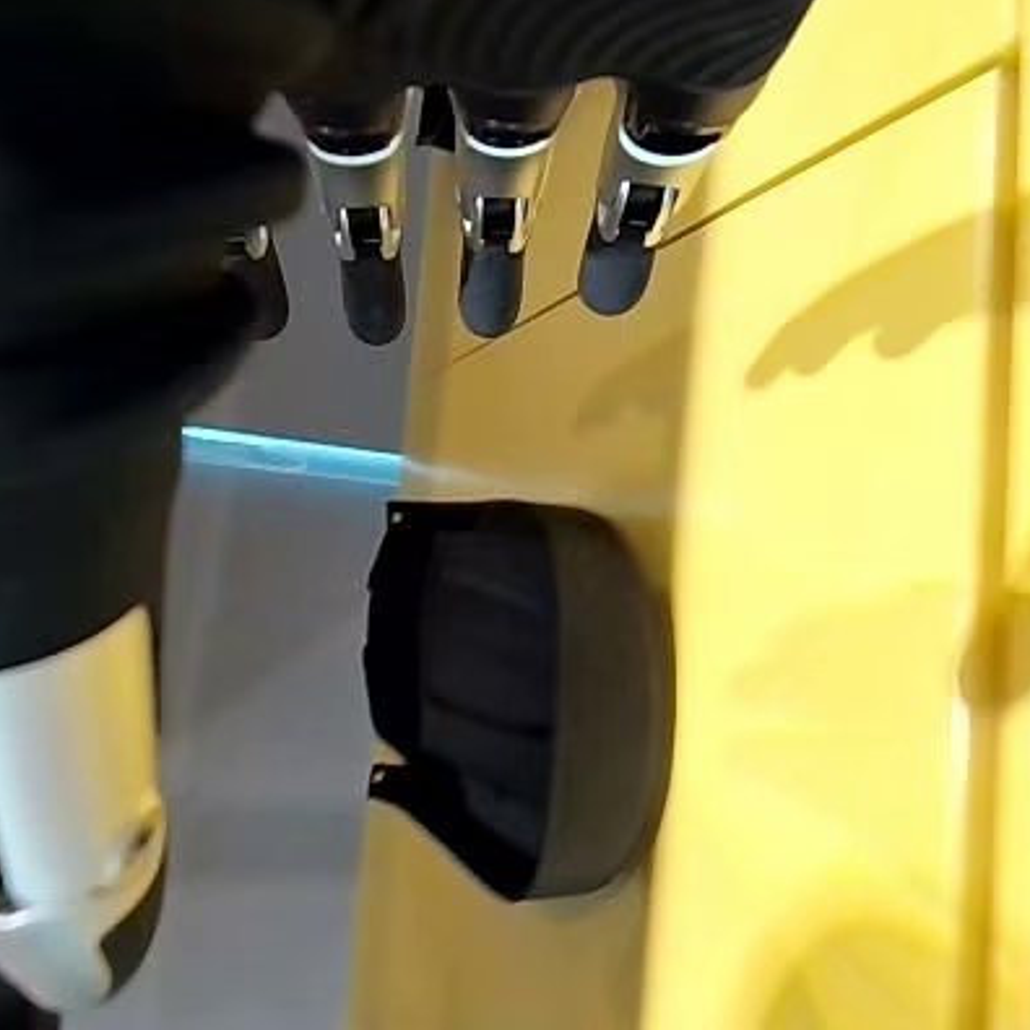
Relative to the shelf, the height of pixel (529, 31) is 17.4 cm.
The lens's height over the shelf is 20.4 cm.
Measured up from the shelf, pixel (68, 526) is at 20.9 cm.
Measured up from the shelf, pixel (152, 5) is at 20.7 cm.
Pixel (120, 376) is 20.6 cm above the shelf.
